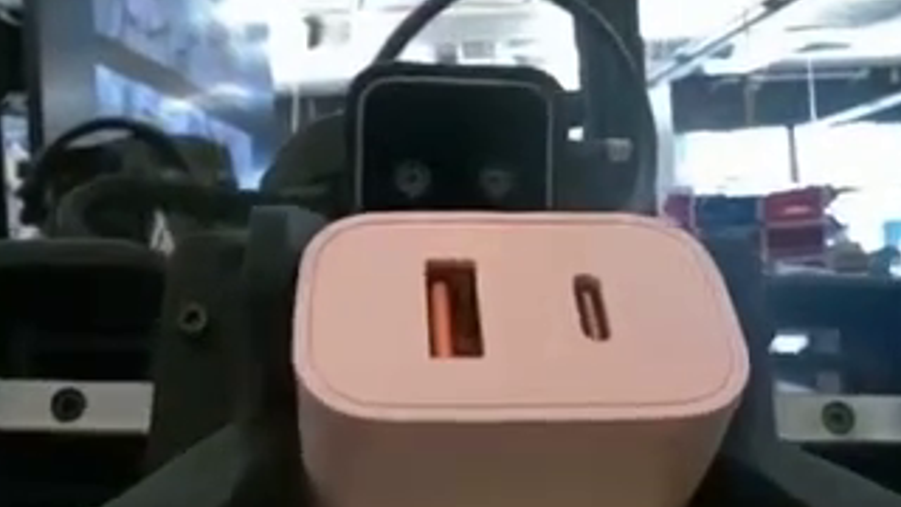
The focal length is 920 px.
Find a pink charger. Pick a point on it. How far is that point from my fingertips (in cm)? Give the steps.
Where the fingertips would meet: at (502, 452), depth: about 11.0 cm
Pink charger: at (519, 356), depth: about 8.7 cm
Forward = object depth - fingertip depth = 8.7 - 11.0 = -2.3 cm
Right of the fingertips: about -0.1 cm
Down from the fingertips: about -1.3 cm
Straight-line distance = sqrt(forward^2 + right^2 + down^2) = sqrt((-2.3)^2 + (-0.1)^2 + (-1.3)^2) = 2.6 cm
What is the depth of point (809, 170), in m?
4.908
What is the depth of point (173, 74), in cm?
109.3
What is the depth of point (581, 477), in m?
0.089
